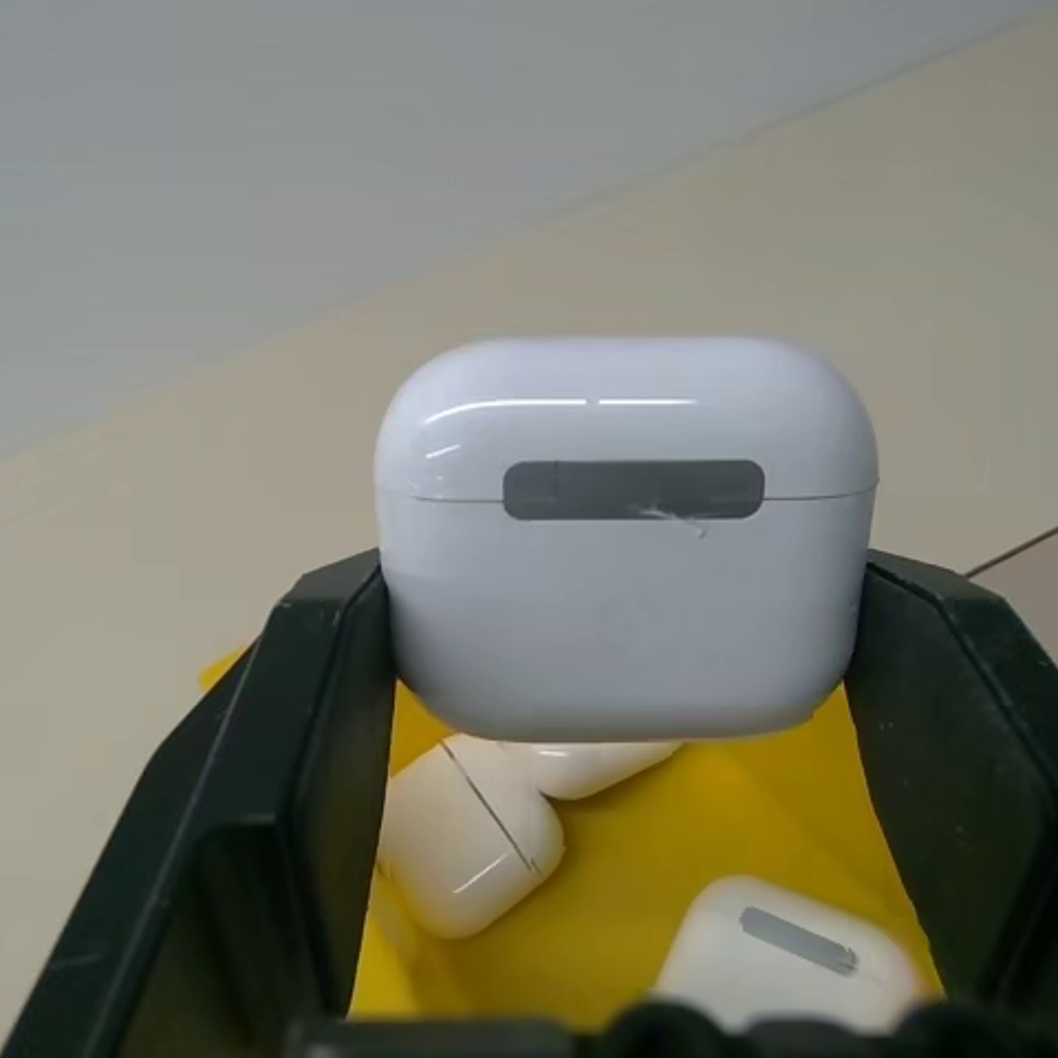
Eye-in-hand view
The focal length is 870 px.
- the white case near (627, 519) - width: 48 mm
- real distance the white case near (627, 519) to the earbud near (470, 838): 159 mm
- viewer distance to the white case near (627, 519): 83 mm
